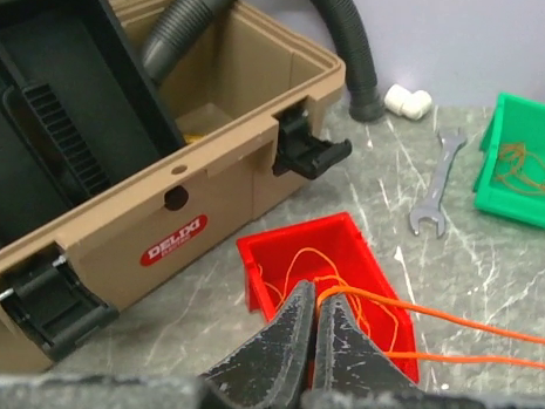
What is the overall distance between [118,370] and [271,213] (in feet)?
0.797

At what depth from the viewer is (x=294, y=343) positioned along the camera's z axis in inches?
3.71

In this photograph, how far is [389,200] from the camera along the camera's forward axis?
25.28 inches

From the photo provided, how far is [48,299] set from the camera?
1.249ft

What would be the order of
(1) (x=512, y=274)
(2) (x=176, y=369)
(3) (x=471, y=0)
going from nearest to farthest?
(2) (x=176, y=369) → (1) (x=512, y=274) → (3) (x=471, y=0)

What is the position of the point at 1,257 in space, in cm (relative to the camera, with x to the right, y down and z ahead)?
(-17.7, 3.6, 35.9)

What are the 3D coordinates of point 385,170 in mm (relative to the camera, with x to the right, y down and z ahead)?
(154, -46, 679)

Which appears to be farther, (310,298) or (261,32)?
(261,32)

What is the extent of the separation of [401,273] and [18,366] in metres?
0.382

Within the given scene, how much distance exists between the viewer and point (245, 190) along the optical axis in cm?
54.1

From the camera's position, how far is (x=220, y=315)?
528 millimetres

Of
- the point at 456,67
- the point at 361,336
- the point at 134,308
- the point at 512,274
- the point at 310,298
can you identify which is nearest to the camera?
the point at 361,336

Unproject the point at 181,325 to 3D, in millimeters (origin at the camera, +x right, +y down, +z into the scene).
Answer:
(-90, 122, 520)

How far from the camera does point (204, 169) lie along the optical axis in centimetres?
42.9

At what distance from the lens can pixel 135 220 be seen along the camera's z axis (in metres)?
0.405

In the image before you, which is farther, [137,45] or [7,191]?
[137,45]

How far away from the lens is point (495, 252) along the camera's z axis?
589mm

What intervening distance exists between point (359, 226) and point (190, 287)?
0.693ft

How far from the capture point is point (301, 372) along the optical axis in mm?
84

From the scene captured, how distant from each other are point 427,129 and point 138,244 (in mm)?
468

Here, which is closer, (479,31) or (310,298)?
(310,298)

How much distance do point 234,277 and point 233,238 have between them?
52mm

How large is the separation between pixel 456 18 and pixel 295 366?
71.5 centimetres
